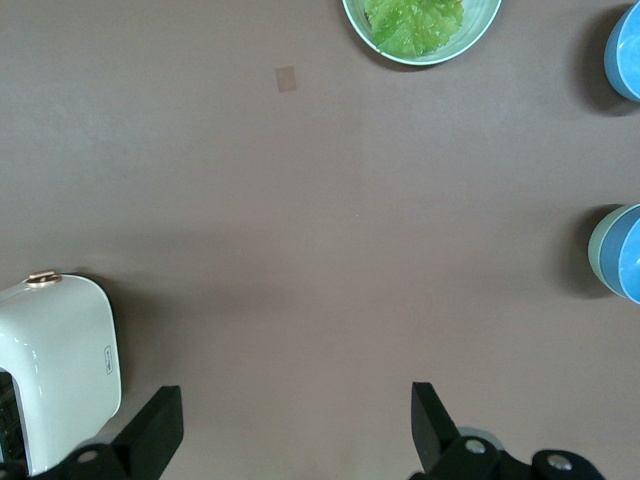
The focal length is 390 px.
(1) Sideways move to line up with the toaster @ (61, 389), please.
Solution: left by 29.2 cm
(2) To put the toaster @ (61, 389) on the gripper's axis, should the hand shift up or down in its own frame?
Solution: down
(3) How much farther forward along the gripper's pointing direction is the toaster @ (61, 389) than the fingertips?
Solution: roughly 26.8 cm
